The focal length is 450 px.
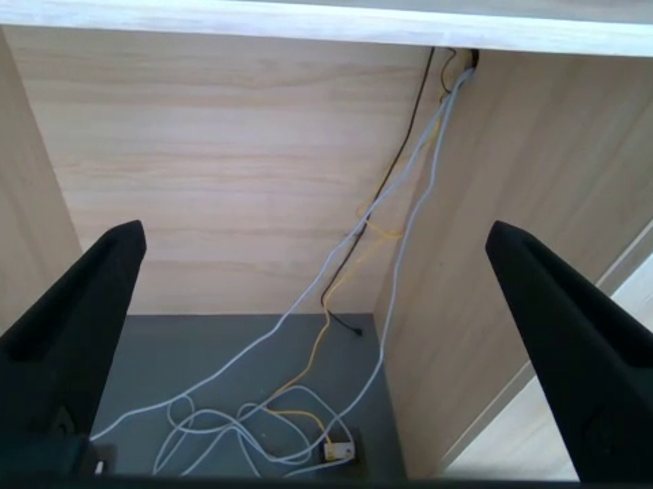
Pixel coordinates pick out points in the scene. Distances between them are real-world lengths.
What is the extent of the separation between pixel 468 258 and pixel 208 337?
75.8 centimetres

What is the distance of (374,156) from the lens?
1.003 meters

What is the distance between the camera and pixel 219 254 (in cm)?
115.1

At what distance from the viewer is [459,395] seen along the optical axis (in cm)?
88.5

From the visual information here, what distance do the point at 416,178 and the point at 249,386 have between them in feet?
2.224

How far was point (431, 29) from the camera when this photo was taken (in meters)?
0.222

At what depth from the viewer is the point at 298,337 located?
130.4cm

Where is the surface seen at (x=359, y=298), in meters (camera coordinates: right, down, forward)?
(0.095, 0.159, 1.332)

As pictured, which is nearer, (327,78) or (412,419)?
(327,78)

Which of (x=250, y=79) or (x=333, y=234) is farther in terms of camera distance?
(x=333, y=234)

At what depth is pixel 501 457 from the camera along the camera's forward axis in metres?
0.888

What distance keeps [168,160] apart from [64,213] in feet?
0.887

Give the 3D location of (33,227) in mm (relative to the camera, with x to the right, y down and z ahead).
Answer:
(-560, -32, 832)

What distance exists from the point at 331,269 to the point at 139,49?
699 mm

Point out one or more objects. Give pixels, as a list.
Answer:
- cables (301,406)

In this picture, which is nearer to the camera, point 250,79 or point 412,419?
point 250,79

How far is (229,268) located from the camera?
3.913ft

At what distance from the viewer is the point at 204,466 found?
107.1 cm
